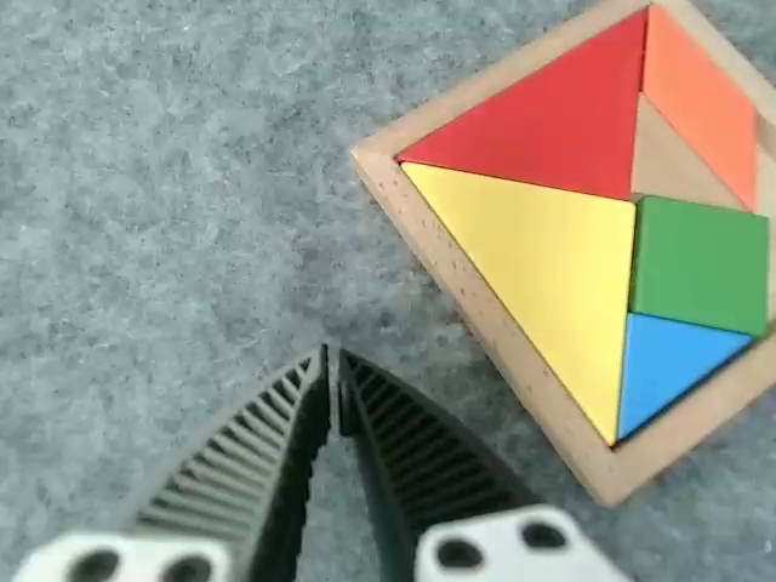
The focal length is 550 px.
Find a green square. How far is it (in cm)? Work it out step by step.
Pixel: (701, 255)
Endpoints: (634, 254), (766, 276)
Size in the image = √((766 − 634)² + (276 − 254)²) = 134 px
Real size ≈ 3.6 cm
Distance = focal length × real size / size in the image = 550 × 3.6 / 134 = 14.8 cm
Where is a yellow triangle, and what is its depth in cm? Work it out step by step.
Pixel: (551, 249)
Endpoints: (504, 306), (634, 208)
Size in the image = √((634 − 504)² + (306 − 208)²) = 163 px
Real size ≈ 4.8 cm
Distance = focal length × real size / size in the image = 550 × 4.8 / 163 = 16.2 cm
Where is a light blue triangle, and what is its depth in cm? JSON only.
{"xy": [669, 354], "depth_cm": 14.6}
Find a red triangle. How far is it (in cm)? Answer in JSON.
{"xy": [559, 130], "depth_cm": 16.5}
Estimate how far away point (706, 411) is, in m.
0.14
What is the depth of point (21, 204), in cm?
16.9
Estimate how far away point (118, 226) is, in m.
0.17
